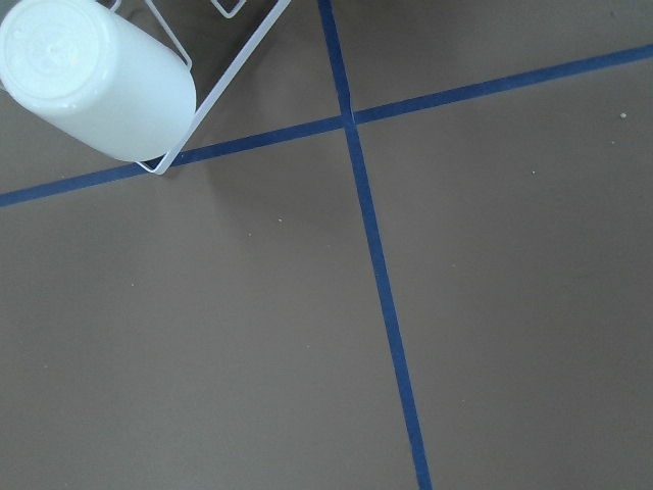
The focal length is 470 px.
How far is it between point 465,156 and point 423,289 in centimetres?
10.5

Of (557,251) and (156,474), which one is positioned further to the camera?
(156,474)

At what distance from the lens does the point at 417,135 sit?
0.36m

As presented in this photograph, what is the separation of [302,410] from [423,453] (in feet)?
0.32

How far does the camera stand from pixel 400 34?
359mm

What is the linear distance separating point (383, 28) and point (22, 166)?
30.5 cm

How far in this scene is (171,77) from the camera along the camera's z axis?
10.15 inches

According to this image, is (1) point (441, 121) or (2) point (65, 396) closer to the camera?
(1) point (441, 121)

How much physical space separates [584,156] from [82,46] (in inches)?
13.06

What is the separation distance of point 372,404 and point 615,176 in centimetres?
25.0

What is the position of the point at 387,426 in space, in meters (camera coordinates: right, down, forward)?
(0.046, 0.137, 0.365)

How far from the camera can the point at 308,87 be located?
0.36 metres

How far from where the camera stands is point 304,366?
14.53 inches

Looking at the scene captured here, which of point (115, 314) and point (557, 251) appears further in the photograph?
point (115, 314)

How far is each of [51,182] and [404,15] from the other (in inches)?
12.04

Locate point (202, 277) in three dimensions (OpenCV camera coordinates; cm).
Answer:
(-9.8, 2.3, 37.3)

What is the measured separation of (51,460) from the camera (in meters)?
0.39

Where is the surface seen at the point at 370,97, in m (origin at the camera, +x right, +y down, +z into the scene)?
(0.033, -0.114, 0.361)

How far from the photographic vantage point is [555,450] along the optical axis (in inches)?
14.07

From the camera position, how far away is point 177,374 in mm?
376

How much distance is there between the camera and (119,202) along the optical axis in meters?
0.38
